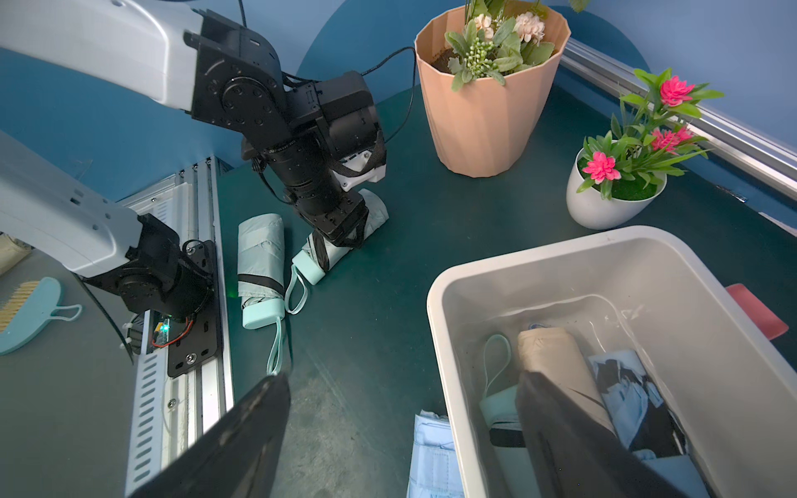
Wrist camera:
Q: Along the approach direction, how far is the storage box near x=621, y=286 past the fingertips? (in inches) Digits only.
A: 6.9
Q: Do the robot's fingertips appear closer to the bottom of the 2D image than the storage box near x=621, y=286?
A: yes
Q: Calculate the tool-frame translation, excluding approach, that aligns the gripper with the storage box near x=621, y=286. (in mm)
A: 222 right, then 81 down
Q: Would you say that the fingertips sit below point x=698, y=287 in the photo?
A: yes
